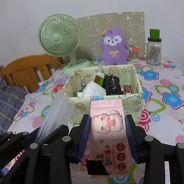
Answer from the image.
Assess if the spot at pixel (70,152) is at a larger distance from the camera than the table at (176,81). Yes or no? no
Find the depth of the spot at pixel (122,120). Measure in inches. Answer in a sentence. Looking through the camera, the spot at pixel (122,120) is about 4.5in away.
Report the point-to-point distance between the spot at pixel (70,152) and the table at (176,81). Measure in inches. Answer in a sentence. The table at (176,81) lies at a distance from the spot at pixel (70,152) of about 18.1in.
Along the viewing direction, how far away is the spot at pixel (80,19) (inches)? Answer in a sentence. The spot at pixel (80,19) sits 22.1in from the camera.
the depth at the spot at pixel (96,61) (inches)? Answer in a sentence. The camera is separated from the spot at pixel (96,61) by 26.0in.
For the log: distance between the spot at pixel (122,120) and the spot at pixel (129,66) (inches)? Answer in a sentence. The distance separating the spot at pixel (122,120) and the spot at pixel (129,66) is roughly 9.8in.
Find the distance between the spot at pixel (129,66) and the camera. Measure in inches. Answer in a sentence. The image puts the spot at pixel (129,66) at a depth of 12.7in.
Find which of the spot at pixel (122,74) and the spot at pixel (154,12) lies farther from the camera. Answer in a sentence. From the camera's viewpoint, the farther of the spot at pixel (122,74) and the spot at pixel (154,12) is the spot at pixel (154,12).
